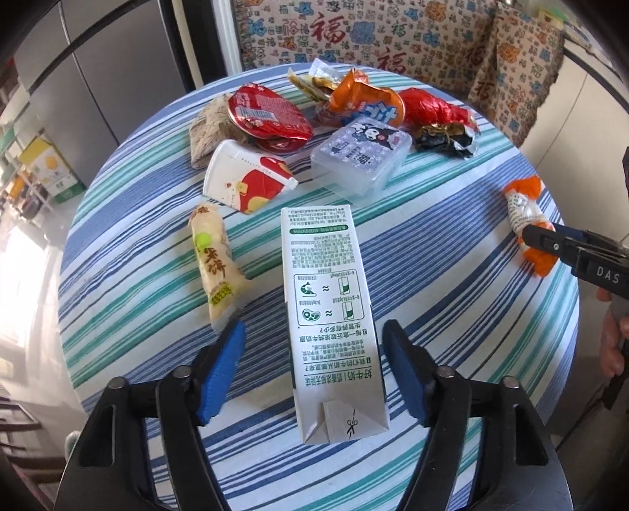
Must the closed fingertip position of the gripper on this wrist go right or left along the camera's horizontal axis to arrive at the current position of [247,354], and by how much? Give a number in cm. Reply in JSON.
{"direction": "left", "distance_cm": 4.0}

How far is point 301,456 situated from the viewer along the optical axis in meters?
0.11

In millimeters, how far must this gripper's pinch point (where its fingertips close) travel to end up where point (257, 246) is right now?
74

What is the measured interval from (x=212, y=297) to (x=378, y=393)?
104mm

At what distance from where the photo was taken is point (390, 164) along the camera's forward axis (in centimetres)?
17.5

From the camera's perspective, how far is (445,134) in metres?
0.21

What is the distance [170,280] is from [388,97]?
0.24 metres

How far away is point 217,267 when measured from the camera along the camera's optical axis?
0.14m

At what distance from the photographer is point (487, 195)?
200 millimetres

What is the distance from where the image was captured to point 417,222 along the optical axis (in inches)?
7.17

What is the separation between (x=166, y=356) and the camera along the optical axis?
0.14 metres

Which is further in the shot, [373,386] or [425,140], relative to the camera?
[425,140]

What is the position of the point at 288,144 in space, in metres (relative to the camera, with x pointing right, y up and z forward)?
(-0.021, 0.104, 0.197)

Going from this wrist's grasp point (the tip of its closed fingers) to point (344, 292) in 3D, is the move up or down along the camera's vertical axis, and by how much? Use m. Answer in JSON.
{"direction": "up", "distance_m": 0.020}

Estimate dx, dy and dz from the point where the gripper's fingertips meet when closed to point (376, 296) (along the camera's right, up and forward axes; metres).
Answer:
(0.043, 0.011, 0.025)

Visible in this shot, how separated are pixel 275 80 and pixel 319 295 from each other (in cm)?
38.2

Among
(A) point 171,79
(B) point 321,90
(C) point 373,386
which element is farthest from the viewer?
(A) point 171,79

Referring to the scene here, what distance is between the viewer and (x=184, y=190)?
201mm

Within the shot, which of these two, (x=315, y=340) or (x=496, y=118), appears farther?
(x=496, y=118)

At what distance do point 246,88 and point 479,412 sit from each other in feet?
0.94

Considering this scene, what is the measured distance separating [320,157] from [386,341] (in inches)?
5.52

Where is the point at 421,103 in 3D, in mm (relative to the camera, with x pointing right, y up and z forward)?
(124, 177, 208)

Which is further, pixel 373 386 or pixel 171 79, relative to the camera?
pixel 171 79

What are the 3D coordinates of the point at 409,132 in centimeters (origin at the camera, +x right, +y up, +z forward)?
(11.4, 14.9, 23.6)

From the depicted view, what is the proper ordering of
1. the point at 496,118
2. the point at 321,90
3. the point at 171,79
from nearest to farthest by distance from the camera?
the point at 321,90 < the point at 171,79 < the point at 496,118

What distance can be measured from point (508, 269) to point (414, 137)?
0.17 meters

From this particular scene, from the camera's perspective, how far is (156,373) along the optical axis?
0.429 ft
